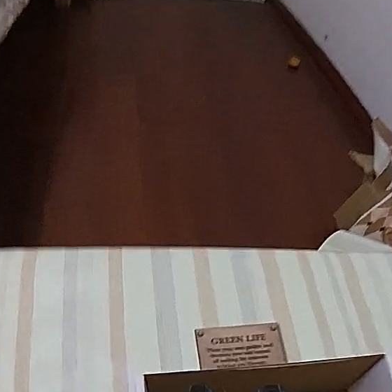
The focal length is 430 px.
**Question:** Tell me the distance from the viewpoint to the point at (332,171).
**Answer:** 123.4 cm.

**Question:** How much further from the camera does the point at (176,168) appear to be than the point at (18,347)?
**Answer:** 84.3 cm.

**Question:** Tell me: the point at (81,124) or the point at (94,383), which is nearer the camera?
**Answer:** The point at (94,383).

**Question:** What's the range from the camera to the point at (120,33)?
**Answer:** 176.3 cm.

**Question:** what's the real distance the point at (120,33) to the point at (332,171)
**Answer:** 110.2 cm.

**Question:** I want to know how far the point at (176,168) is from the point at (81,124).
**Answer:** 34.8 cm.

